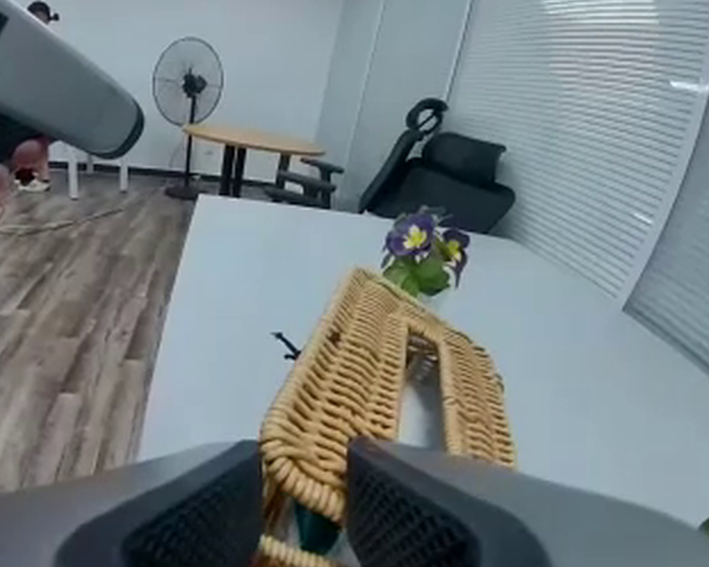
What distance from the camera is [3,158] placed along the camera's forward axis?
83mm

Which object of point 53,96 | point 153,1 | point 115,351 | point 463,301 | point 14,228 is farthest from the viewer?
point 153,1

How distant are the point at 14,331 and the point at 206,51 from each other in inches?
114.08

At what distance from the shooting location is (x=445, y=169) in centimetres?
129.4

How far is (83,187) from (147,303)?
6.507ft

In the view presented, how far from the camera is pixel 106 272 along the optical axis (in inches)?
57.71

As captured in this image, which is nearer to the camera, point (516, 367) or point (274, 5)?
point (516, 367)

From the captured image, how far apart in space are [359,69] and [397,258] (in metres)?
2.598

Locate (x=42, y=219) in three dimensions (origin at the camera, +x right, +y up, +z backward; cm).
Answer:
(-206.7, 42.3, -171.6)

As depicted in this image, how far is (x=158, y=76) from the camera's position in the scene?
8.265 feet

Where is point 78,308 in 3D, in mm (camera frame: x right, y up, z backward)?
(-1159, -116, -1178)

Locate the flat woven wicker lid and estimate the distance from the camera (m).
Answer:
(329,372), 0.143 m

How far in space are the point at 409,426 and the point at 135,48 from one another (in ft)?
12.511

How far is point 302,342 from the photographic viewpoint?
1.194 feet

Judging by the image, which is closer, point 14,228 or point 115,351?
point 115,351

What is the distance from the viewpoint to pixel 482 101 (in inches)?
50.40

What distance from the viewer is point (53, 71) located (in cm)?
6.4

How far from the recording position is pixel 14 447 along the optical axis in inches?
24.33
